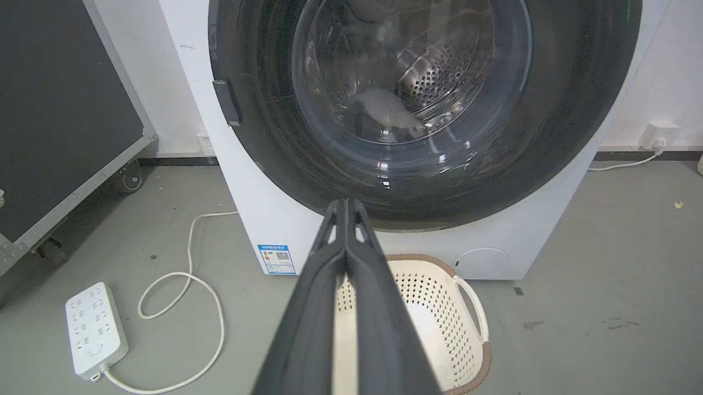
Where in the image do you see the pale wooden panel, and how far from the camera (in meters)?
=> I can't spot any pale wooden panel.
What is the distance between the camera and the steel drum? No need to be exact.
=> 0.38 meters
